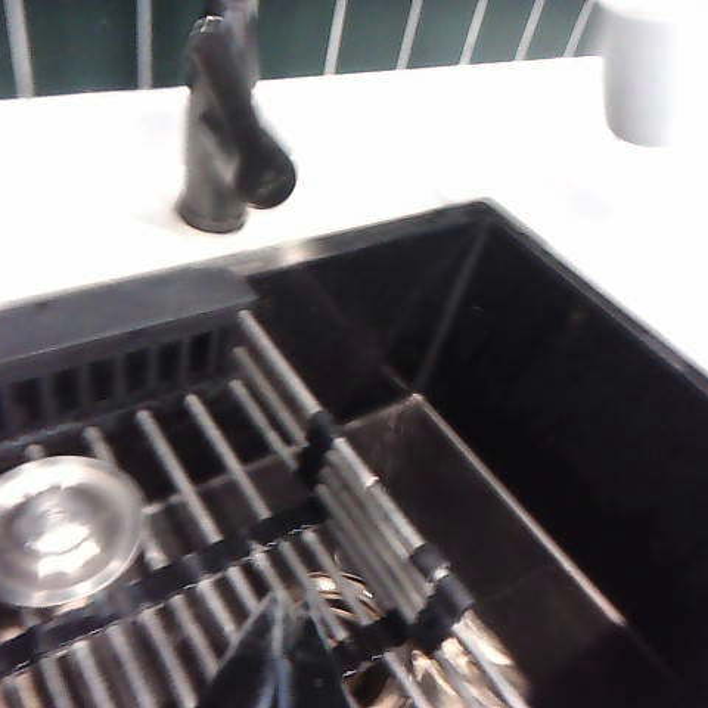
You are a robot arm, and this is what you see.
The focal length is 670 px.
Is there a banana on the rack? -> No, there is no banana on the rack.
how far forward must the claw go to be level with the faucet at pixel [226, 140]
Answer in a sentence. -> Ignoring sideways offset, the faucet at pixel [226, 140] is ahead of the fingertips along the gripper's pointing direction by 318 millimeters.
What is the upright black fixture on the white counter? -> A faucet
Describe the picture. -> A blurry view of a dark sink with a slatted metal rack holding a round, shiny metal object, beside a white counter with a black faucet and a pale cylindrical object, in front of dark green tiles.
How far left or right should I steer the arm to line up with the faucet at pixel [226, 140]? Answer in a sentence. -> I need to move sideways to line up with the faucet at pixel [226, 140], and the move is 65 millimeters left.
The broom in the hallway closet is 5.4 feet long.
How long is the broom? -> 5.4 feet
In the photo, does the spot at pixel [652, 67] appear to the left of the hand? True or false? -> false
